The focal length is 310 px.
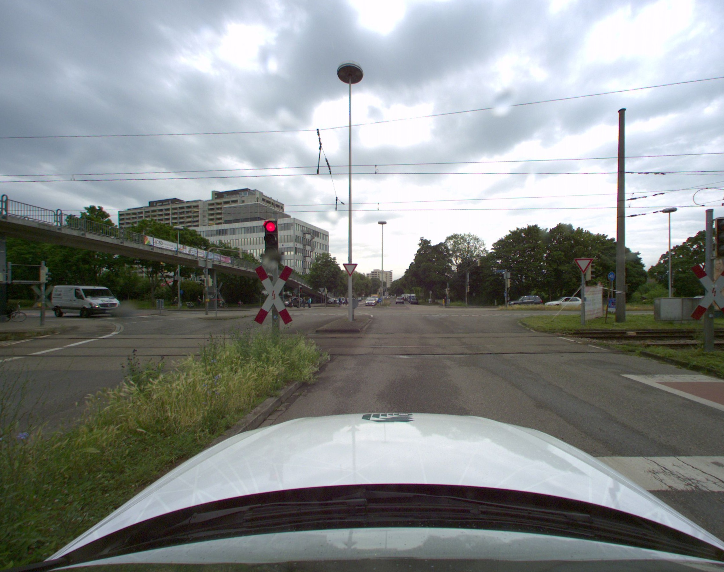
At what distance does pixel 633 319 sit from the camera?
50.4 ft

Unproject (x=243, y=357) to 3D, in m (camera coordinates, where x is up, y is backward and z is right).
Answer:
(-1.18, -5.31, -1.95)

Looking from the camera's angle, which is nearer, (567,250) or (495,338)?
(495,338)

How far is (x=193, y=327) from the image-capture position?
15861 mm

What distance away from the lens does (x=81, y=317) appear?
23.7m

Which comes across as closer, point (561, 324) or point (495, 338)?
point (495, 338)

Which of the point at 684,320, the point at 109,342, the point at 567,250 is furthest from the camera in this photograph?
the point at 567,250

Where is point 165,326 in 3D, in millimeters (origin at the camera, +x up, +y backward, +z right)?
(-2105, -17087, -10253)

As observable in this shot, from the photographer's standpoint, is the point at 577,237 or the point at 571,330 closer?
the point at 571,330

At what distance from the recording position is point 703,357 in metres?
6.05

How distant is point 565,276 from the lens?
48.0m

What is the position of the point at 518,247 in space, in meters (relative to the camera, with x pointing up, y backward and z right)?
(6.22, -49.73, 26.23)

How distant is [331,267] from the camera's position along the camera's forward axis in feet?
170

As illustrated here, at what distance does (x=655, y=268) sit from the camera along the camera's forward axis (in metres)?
54.7

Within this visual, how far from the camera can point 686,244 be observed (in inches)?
2017

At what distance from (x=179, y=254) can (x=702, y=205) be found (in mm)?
37169

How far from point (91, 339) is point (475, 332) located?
15.3 metres

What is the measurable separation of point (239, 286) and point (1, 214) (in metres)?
41.9

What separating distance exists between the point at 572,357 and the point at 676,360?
197cm

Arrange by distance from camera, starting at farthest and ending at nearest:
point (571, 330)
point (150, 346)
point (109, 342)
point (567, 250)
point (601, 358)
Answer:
1. point (567, 250)
2. point (571, 330)
3. point (109, 342)
4. point (150, 346)
5. point (601, 358)

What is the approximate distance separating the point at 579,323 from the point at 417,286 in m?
59.8

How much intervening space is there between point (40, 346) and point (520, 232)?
5718 cm

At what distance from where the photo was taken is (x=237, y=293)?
207ft
